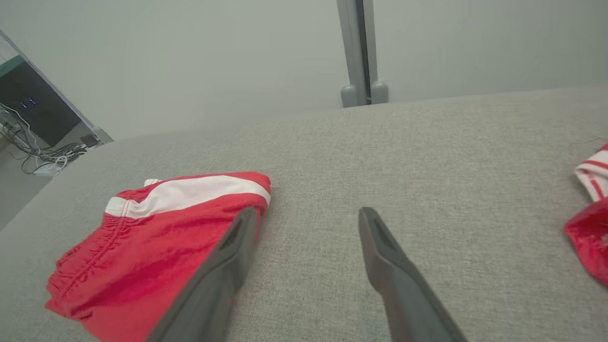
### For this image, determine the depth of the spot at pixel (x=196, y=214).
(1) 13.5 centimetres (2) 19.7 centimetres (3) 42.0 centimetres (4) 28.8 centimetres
(2) 19.7 centimetres

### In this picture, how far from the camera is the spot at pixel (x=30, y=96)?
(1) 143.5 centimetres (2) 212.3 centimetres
(1) 143.5 centimetres

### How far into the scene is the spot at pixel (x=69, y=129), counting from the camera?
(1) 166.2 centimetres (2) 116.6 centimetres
(1) 166.2 centimetres

